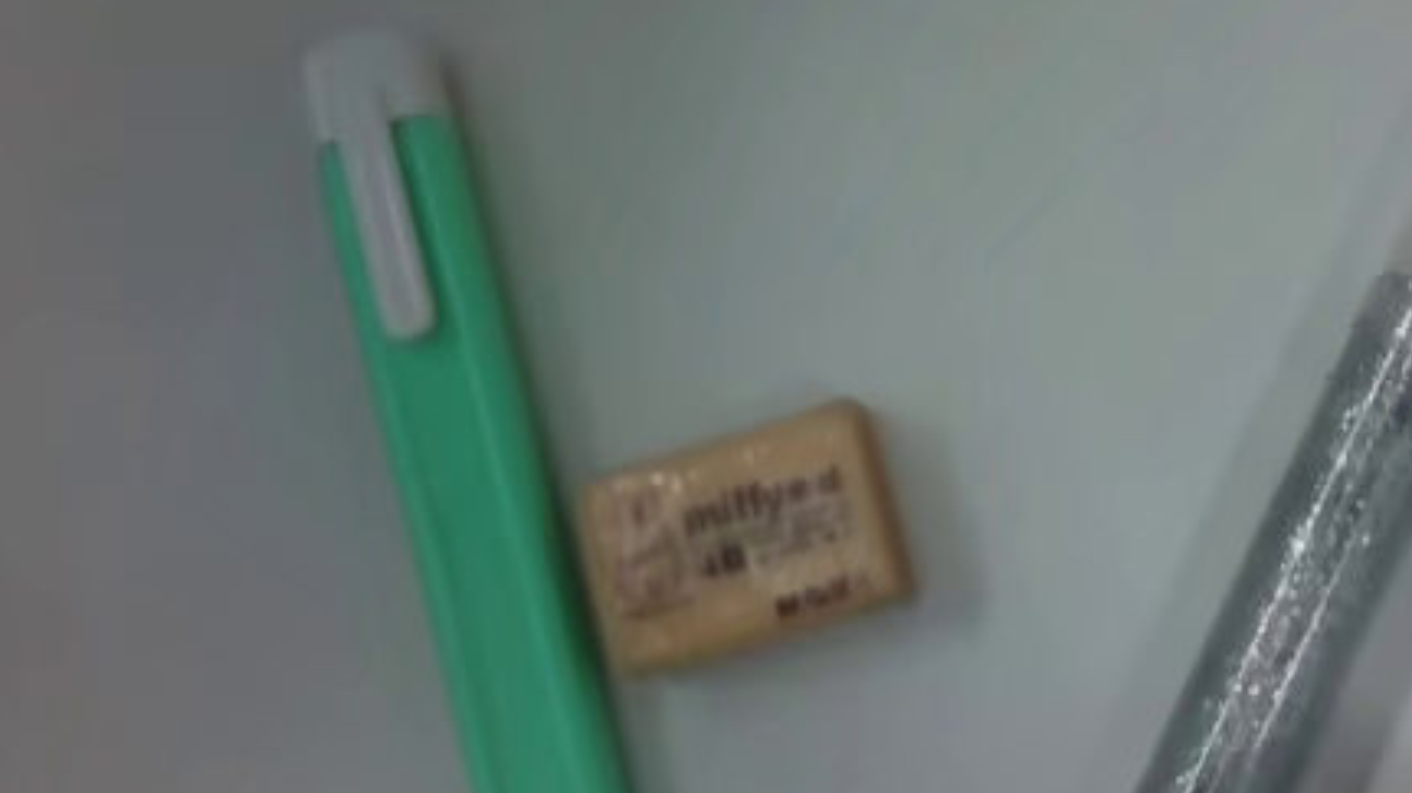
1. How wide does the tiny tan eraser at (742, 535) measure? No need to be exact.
about 22 millimetres
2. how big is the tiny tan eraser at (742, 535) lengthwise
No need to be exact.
about 33 millimetres
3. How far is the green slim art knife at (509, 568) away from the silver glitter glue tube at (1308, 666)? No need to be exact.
about 85 millimetres
